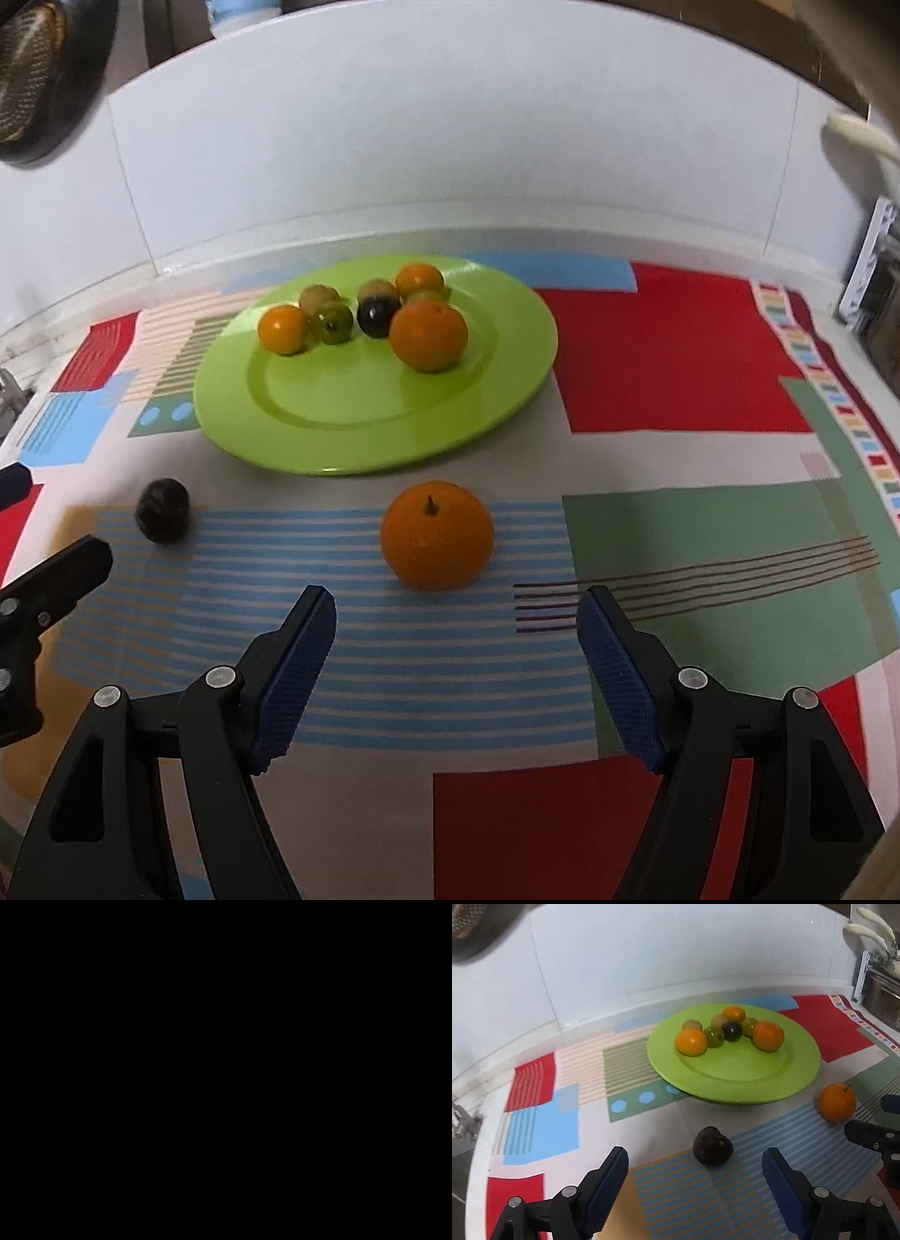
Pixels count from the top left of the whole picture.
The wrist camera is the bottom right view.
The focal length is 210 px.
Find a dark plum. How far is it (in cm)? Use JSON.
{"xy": [713, 1146], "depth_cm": 14.6}
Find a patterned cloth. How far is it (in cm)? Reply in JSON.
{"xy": [732, 1222], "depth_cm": 12.6}
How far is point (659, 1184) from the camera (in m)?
0.15
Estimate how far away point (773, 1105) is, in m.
0.20
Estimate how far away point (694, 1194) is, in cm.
14.3
